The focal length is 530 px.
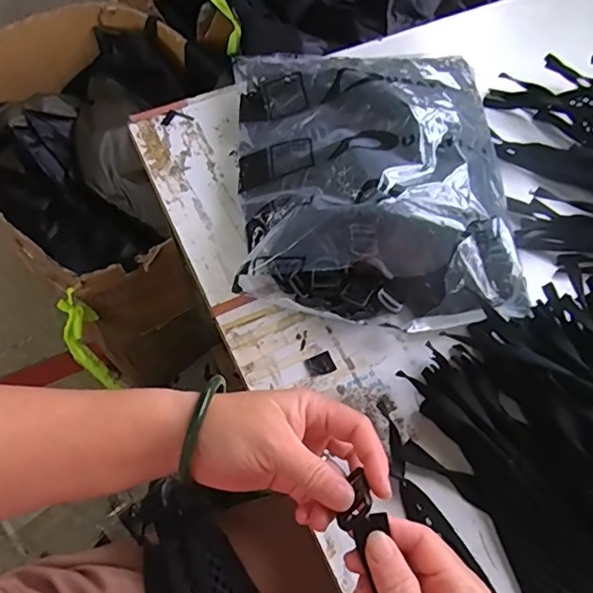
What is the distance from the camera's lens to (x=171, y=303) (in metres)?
0.936

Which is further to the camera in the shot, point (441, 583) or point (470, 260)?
point (470, 260)

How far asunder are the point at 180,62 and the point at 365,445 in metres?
0.932

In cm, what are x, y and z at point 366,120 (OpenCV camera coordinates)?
(7.2, -18.0, 54.2)

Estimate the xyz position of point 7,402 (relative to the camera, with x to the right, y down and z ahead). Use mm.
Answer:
(-174, 64, 318)

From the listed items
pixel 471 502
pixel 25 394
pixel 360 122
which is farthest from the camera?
pixel 360 122

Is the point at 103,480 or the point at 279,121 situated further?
the point at 279,121

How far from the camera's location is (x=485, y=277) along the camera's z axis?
0.471 m

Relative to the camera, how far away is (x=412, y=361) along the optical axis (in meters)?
0.479

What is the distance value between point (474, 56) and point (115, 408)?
2.235ft

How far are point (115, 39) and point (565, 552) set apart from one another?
1.125 meters

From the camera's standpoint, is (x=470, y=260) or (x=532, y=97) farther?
(x=532, y=97)

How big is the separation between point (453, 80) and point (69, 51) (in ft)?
2.764

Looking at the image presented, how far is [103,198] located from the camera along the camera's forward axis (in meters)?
0.999

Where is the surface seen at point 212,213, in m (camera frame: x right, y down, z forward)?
(-0.087, -0.086, 0.546)

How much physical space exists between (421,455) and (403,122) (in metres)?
0.311

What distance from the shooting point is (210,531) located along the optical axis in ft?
1.460

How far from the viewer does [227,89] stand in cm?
61.9

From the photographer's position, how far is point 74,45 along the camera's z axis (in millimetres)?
1058

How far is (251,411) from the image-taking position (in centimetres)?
32.9

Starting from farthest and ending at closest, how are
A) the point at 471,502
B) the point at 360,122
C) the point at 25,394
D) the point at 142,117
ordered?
the point at 142,117 → the point at 360,122 → the point at 471,502 → the point at 25,394

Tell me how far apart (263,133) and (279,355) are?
0.791 feet

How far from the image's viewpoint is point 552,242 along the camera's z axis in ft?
1.713
